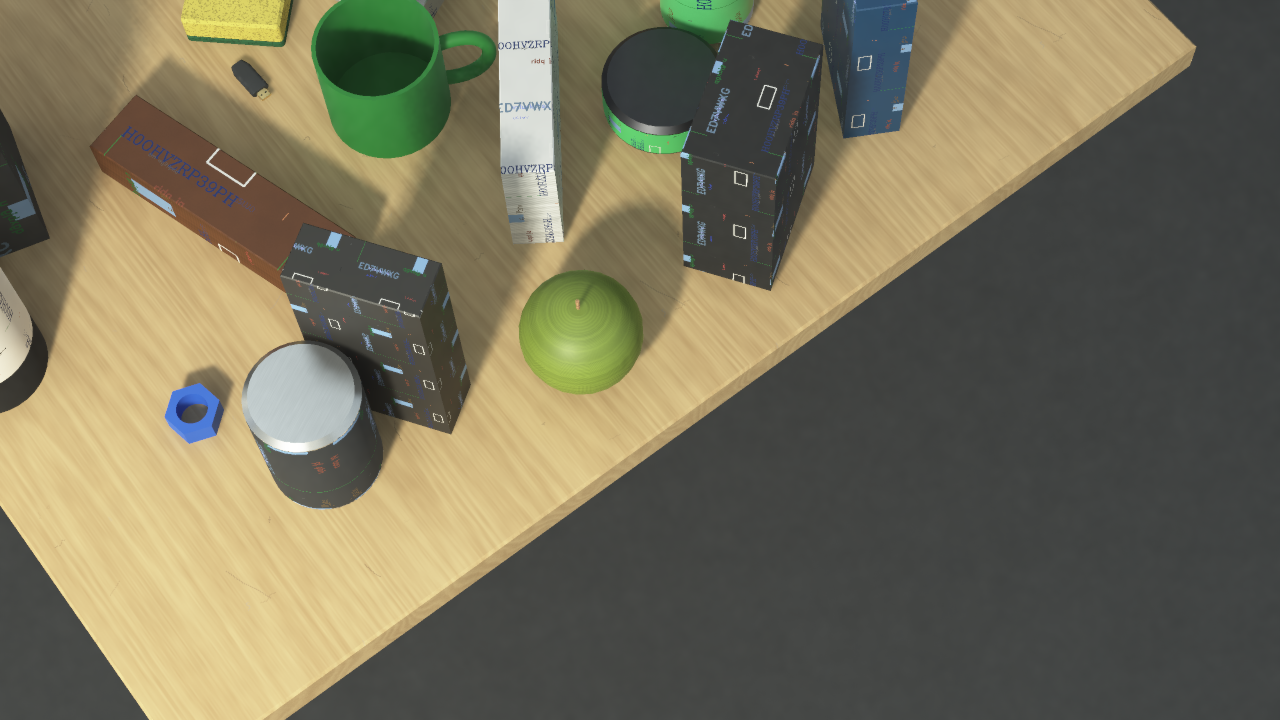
- Which is nearer to the camera, would you say: pixel 1131,128 or pixel 204,149?
- Going with pixel 204,149.
- Depth to the nut at 187,400, please.
- I'd estimate 1.56 m.
- For this image, is the camera closer to the box at 750,154 or not, when compared with pixel 1116,227?
- yes
- Give the 3D distance separating the nut at 187,400 and pixel 1131,128.
- I get 1.12 m.
- Find the real distance, not the image one, between the box at 750,154 and the plug at 251,80.
- Best guess: 0.40 m.
- Determine the distance from pixel 789,74 to pixel 351,454.
- It's about 0.36 m.
- How far does the camera sit from pixel 351,454?
- Approximately 1.48 m.
